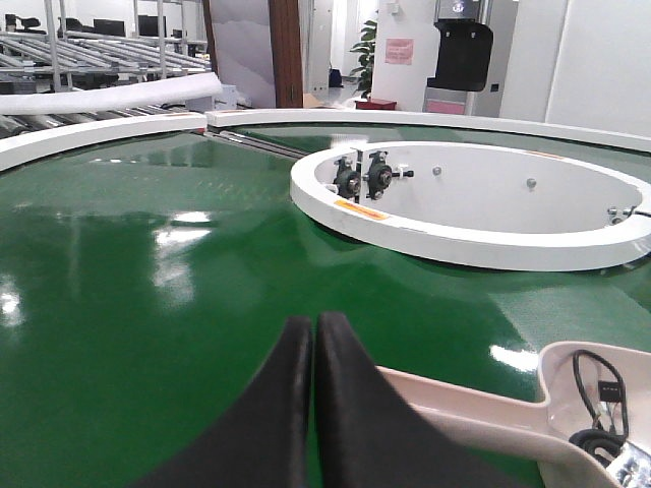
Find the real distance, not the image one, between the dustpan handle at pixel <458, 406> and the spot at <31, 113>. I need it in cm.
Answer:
It comes to 173.4 cm.
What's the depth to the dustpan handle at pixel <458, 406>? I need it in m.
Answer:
Estimated at 0.257 m.
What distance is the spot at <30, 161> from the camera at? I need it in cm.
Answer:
Maybe 94.3 cm.
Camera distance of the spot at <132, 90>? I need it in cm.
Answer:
Roughly 173.6 cm from the viewpoint.
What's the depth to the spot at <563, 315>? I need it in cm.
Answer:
It's 49.7 cm away.
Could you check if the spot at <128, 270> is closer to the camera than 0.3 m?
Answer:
no
